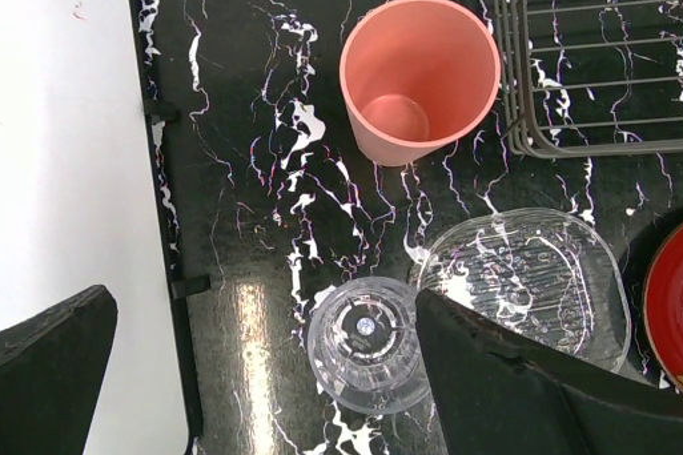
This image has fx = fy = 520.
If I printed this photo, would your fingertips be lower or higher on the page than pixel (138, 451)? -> Higher.
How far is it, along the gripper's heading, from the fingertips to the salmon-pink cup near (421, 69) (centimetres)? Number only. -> 24
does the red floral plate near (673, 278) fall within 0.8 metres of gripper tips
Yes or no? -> Yes.
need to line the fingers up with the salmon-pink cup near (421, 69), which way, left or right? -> right
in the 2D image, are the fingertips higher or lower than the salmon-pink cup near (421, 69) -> Lower.
